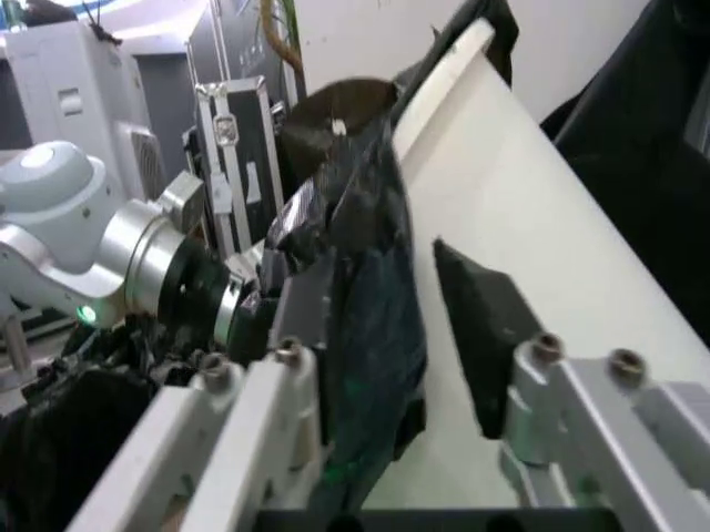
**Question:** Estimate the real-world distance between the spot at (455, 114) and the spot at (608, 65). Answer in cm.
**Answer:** 30.3

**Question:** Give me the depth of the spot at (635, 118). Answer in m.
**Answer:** 0.351

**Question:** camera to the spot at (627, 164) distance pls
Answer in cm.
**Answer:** 36.1

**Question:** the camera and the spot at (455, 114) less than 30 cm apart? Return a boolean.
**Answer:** True

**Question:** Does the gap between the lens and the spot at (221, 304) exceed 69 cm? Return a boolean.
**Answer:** False

